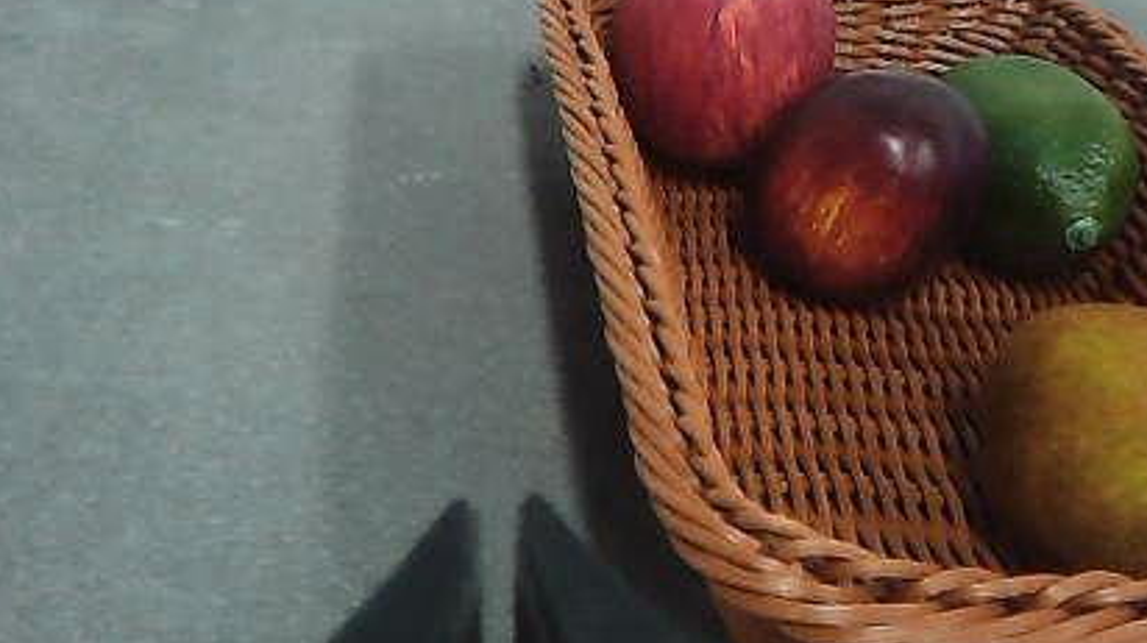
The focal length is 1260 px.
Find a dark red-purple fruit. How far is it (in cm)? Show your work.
Pixel: (869, 179)
Edges: (799, 285), (937, 79)
Span in pixels = √((937 - 799)² + (285 - 79)²) = 248 px
Real span ≈ 6.6 cm
Depth = focal length · real span / span in pixels = 1260 · 6.6 / 248 = 33.5 cm
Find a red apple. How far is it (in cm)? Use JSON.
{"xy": [725, 40], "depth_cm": 36.4}
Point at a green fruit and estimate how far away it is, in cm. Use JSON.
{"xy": [1042, 151], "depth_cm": 35.0}
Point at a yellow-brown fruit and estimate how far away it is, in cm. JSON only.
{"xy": [1131, 443], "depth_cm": 25.1}
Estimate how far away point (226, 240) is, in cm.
35.7
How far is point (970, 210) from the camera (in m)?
0.337
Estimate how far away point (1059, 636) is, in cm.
19.7
